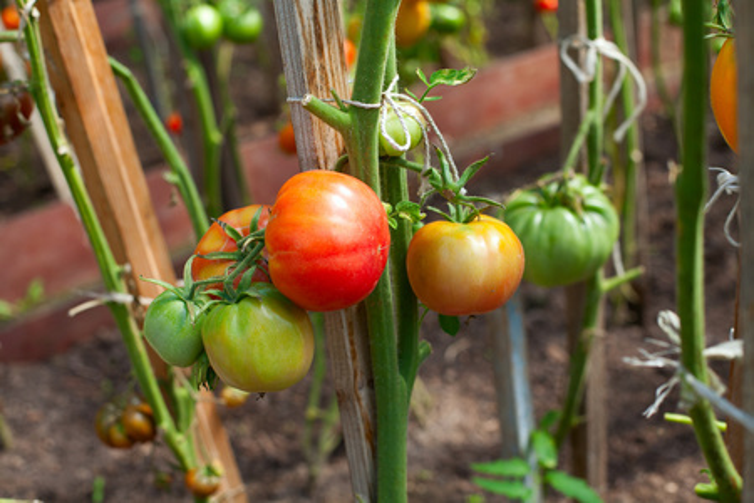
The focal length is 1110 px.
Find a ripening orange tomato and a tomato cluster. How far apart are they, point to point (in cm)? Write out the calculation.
Ripening orange tomato: pixel (726, 93), depth ~ 56.2 cm
Tomato cluster: pixel (272, 282), depth ~ 59.6 cm
Gap in the image plane ~ 25.3 cm
Depth gap = 59.6 - 56.2 = 3.4 cm
Total distance = sqrt(gap in the image plane**2 + depth gap**2) = sqrt(25.3**2 + 3.4**2) = 25.5 cm
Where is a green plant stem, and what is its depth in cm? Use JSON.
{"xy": [166, 150], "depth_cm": 80.1}
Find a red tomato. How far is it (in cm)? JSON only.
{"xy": [327, 240], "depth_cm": 56.1}
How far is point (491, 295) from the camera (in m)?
0.609
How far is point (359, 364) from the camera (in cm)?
65.9
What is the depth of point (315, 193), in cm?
56.3
